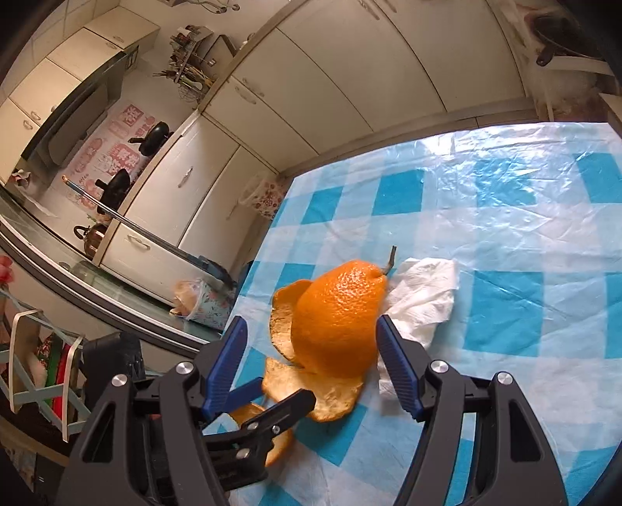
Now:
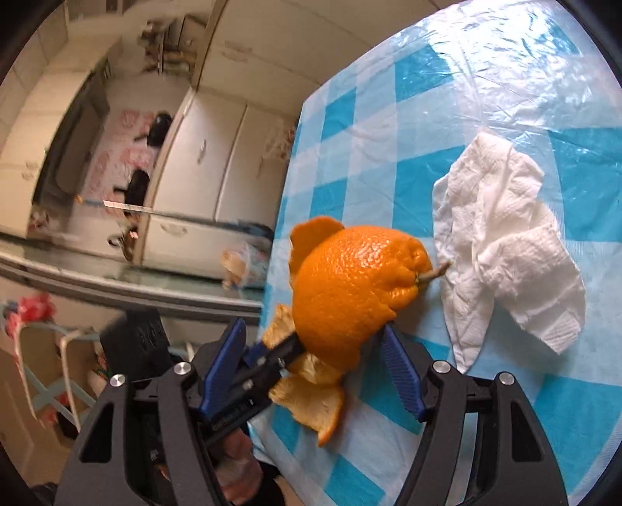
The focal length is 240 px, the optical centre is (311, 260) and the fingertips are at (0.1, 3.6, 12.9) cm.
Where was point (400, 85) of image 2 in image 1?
[379, 201]
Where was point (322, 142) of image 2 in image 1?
[301, 225]
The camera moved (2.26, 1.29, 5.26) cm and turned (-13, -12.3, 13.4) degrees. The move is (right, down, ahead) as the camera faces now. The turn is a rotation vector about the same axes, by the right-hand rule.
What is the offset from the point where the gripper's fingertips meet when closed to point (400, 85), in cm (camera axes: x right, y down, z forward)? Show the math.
Same point in image 1: (379, 201)
Lens distortion: too large to triangulate
Estimated depth ≈ 15.9 cm
Right of the camera ≈ 7.9 cm
Down from the camera ≈ -15.4 cm
From the fingertips = (right, down, depth) - fingertips = (7.9, -15.4, 15.9) - (0.1, 3.6, 12.9) = (7.8, -19.0, 3.0) cm
Would closing now pinch that exact spot? no
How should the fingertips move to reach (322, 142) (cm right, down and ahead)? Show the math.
Same point in image 1: (301, 225)
Lens distortion: too large to triangulate
Estimated depth ≈ 26.0 cm
Right of the camera ≈ 1.3 cm
Down from the camera ≈ -14.0 cm
From the fingertips = (right, down, depth) - fingertips = (1.3, -14.0, 26.0) - (0.1, 3.6, 12.9) = (1.2, -17.6, 13.1) cm
Would closing now pinch that exact spot? no
